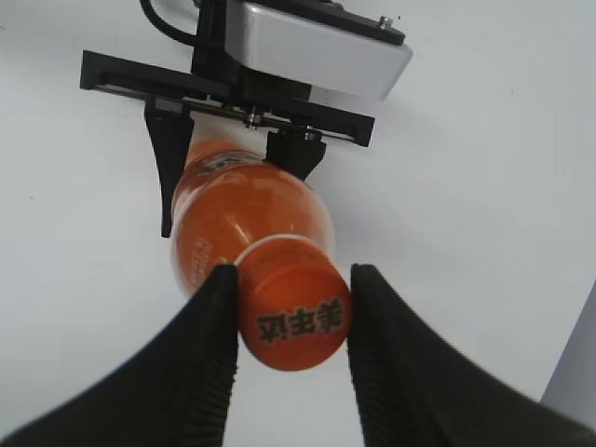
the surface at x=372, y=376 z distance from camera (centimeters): 9.0
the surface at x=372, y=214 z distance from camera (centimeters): 37.2
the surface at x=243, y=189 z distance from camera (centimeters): 15.5
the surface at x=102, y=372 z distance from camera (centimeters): 34.1
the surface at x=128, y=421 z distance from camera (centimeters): 6.1
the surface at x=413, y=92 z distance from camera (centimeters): 36.1
